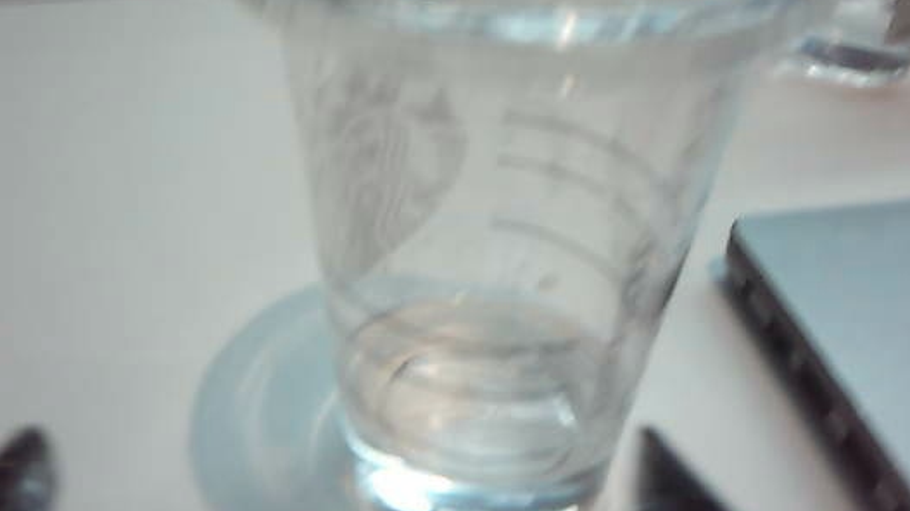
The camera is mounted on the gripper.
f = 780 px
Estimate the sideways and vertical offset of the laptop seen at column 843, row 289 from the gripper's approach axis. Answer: 13.5 cm to the right; 7.1 cm down
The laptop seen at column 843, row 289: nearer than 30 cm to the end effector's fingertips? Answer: yep
